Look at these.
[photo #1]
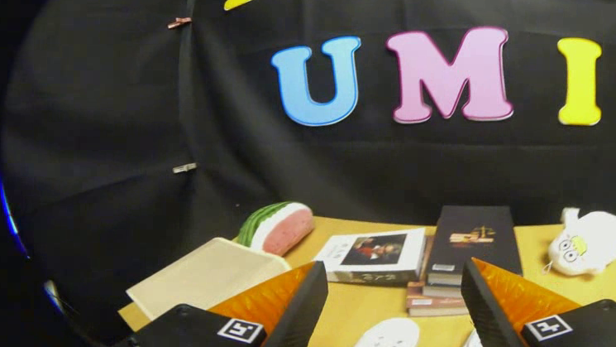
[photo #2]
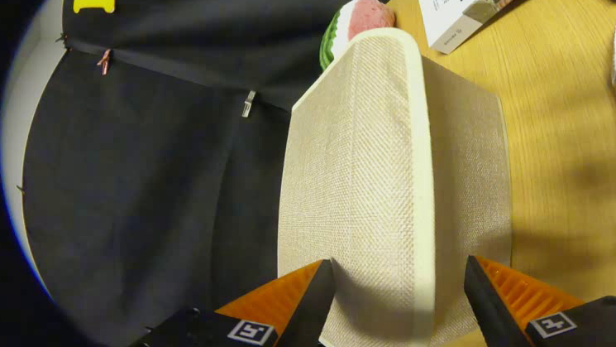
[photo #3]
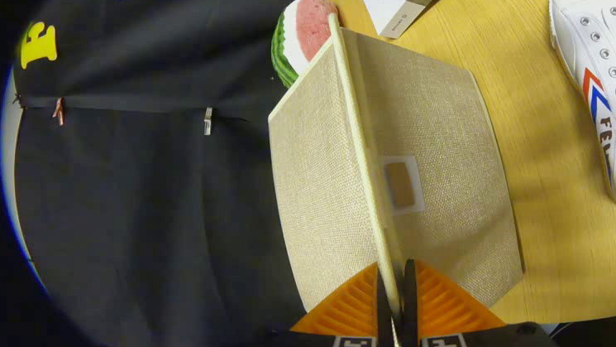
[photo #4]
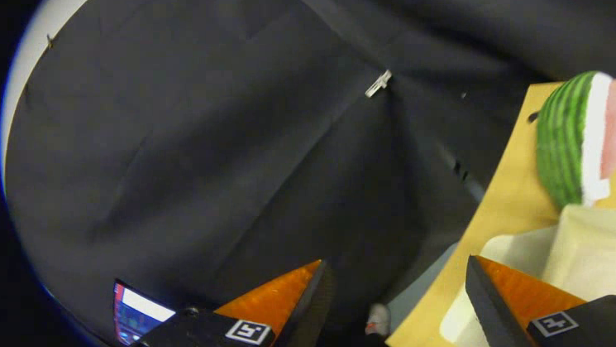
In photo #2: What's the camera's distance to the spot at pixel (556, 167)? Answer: About 0.168 m.
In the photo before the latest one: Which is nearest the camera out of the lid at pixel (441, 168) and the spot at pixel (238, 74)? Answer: The lid at pixel (441, 168).
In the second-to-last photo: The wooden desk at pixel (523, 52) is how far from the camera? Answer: About 0.189 m.
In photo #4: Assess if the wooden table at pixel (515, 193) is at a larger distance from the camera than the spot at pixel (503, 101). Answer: No.
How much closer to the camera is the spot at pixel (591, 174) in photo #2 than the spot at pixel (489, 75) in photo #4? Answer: 0.512 m.
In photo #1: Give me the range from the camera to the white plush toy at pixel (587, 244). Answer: About 0.305 m.
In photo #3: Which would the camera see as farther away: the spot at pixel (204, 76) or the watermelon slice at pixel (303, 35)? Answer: The spot at pixel (204, 76).
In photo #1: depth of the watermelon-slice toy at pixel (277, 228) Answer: About 0.725 m.
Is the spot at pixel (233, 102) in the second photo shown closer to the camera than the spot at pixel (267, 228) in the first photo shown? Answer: No.
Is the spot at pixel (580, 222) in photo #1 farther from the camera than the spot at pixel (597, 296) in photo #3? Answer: Yes.
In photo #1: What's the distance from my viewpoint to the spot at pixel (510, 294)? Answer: About 0.081 m.
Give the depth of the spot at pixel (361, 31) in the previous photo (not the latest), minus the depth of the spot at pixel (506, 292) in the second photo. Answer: 0.376 m.
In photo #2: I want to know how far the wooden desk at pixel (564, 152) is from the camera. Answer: About 0.159 m.
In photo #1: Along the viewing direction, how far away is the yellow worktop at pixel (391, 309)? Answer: About 0.464 m.
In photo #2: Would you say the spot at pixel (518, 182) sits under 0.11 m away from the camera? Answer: No.
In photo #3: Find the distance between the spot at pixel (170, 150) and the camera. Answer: About 0.994 m.
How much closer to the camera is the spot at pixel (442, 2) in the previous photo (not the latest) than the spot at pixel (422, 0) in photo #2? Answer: 0.073 m.
